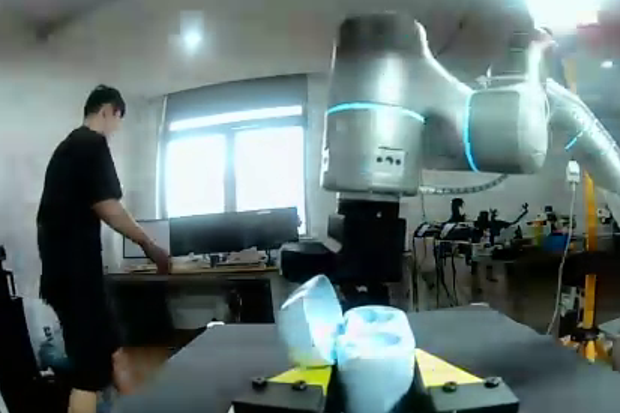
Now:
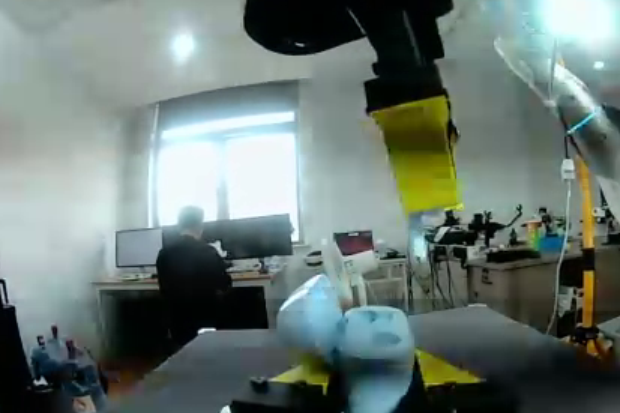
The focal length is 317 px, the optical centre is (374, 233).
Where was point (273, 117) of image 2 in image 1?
[282, 110]
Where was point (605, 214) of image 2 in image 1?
[609, 215]
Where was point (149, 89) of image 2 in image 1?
[157, 82]
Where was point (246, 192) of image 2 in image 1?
[254, 185]
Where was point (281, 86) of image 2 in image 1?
[290, 79]
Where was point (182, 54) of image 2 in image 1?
[190, 48]
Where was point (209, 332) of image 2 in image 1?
[217, 326]
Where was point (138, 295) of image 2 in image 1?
[146, 285]
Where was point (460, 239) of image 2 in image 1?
[465, 236]
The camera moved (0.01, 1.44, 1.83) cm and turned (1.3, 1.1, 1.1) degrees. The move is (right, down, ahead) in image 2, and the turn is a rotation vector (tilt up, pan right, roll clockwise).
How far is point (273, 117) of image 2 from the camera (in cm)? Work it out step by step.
Match in image 1: (282, 110)
Lens distortion: too large to triangulate
Estimated depth ≈ 279.4 cm
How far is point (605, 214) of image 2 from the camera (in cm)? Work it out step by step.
Match in image 1: (609, 215)
Lens distortion: too large to triangulate
Estimated depth ≈ 177.4 cm
